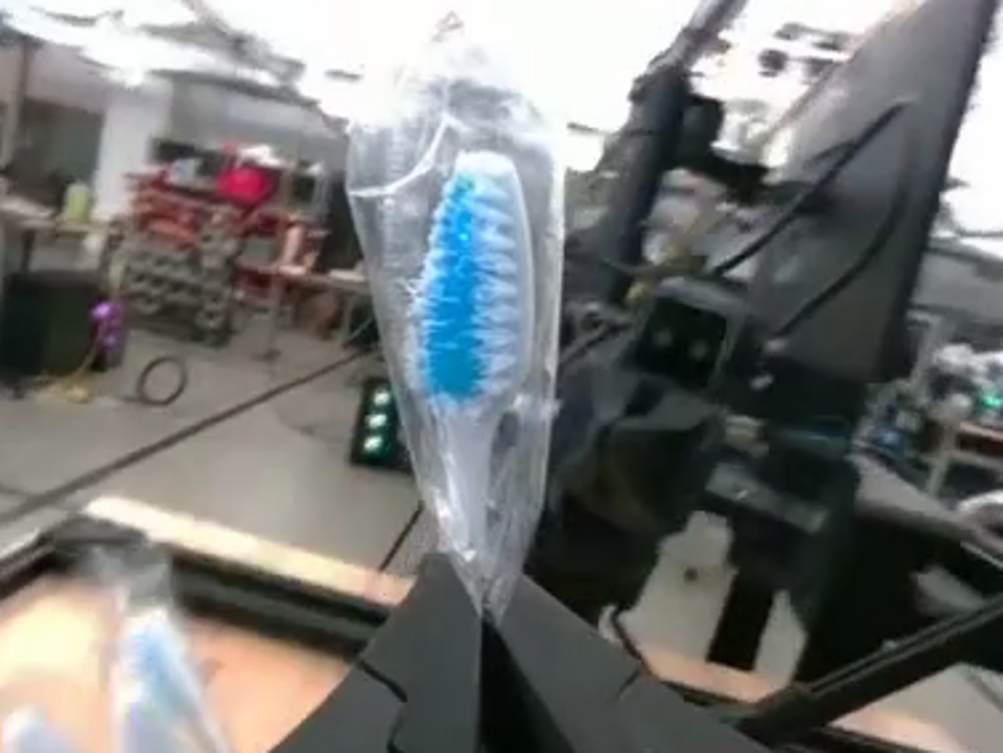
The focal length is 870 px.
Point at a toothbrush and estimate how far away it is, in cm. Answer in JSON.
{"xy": [472, 307], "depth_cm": 10.5}
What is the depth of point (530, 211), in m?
0.107
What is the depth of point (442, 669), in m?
0.076
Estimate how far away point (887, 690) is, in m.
0.554
